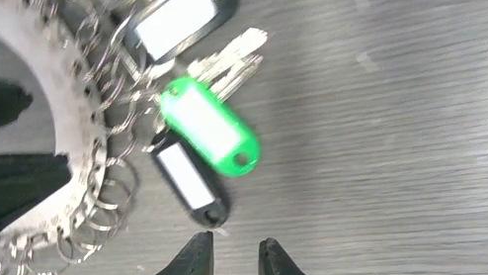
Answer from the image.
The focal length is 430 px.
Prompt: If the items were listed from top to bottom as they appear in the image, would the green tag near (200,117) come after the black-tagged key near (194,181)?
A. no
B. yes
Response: A

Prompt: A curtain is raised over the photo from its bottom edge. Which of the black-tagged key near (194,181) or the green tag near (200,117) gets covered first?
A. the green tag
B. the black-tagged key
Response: B

